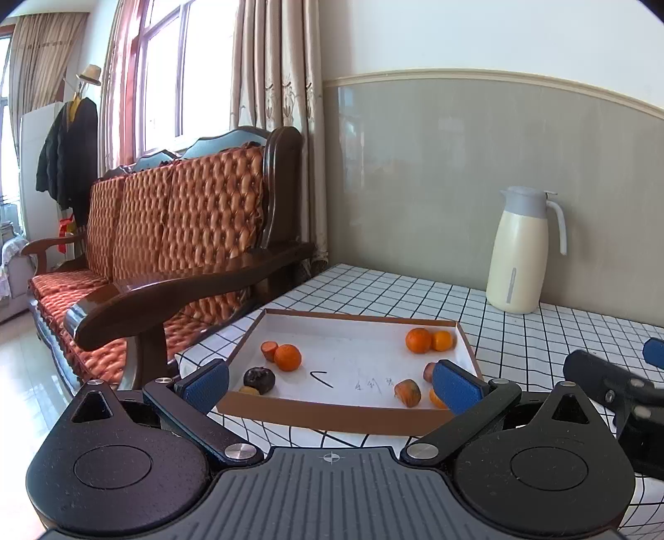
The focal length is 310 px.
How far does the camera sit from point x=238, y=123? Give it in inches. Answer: 34.6 inches
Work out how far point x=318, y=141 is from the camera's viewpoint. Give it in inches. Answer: 32.0 inches
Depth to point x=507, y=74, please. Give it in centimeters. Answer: 53.7 centimeters
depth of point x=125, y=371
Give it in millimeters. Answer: 500 millimeters
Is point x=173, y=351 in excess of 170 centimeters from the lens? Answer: No
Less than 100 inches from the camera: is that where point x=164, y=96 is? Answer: Yes
